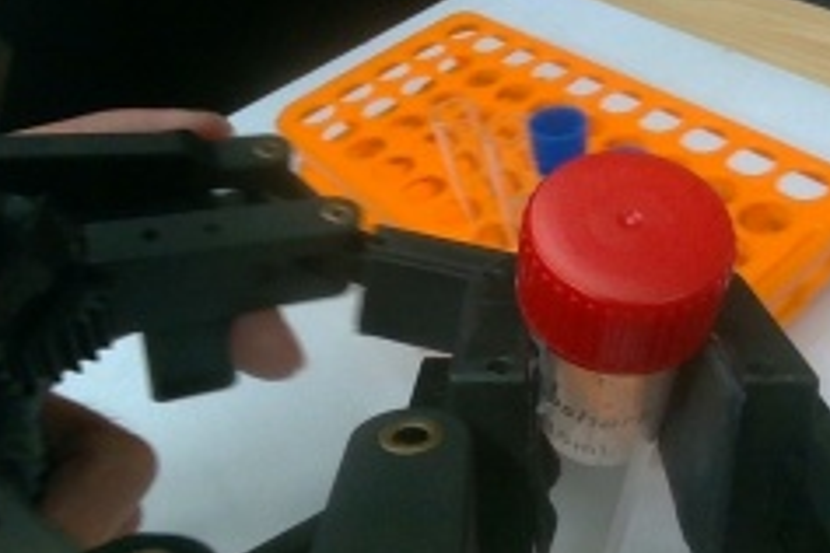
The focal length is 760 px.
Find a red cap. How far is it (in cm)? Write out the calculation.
Position in the image: (625, 229)
Endpoints: (520, 262), (733, 262)
Span in pixels = 733 − 520 = 213 px
Real span ≈ 2.2 cm
Depth = focal length × real span / span in pixels = 760 × 2.2 / 213 = 7.8 cm
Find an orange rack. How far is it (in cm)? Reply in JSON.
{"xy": [404, 131], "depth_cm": 34.6}
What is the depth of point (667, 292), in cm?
7.3
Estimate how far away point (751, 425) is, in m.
0.07
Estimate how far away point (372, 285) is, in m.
0.15
